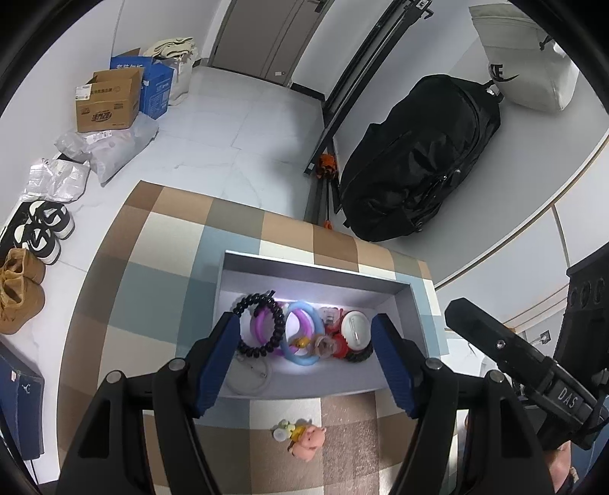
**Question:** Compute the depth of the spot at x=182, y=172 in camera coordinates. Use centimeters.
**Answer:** 80 centimetres

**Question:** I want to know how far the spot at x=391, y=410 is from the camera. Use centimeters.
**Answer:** 20 centimetres

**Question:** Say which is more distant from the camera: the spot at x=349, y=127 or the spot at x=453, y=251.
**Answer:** the spot at x=349, y=127

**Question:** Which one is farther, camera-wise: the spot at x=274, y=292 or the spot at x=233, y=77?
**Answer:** the spot at x=233, y=77

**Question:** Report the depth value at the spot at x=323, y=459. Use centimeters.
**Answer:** 15 centimetres

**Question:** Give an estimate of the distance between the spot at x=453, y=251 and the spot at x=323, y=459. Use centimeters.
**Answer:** 45 centimetres

